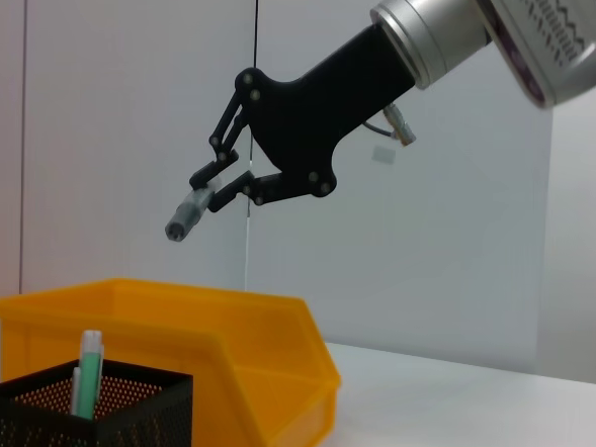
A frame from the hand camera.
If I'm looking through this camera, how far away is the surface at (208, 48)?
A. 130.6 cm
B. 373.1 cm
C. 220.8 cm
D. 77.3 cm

D.

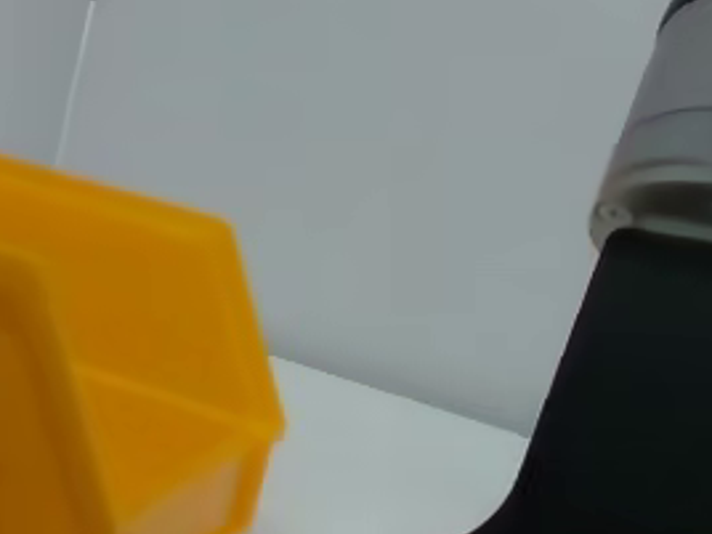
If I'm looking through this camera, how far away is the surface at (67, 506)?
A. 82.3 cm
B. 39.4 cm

B.

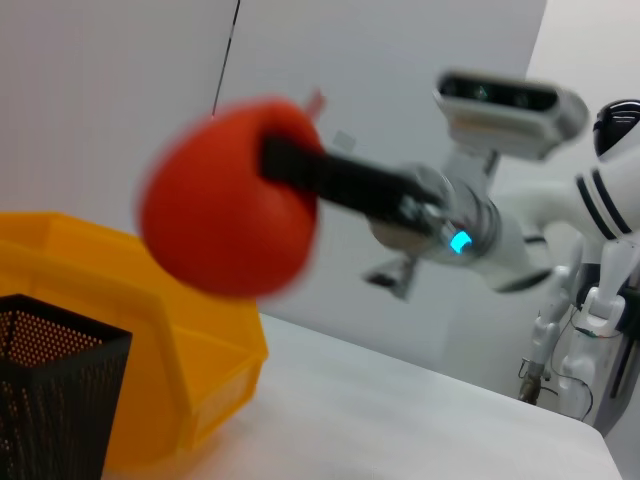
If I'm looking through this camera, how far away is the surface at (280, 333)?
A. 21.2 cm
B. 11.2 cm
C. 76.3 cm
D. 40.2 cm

C.

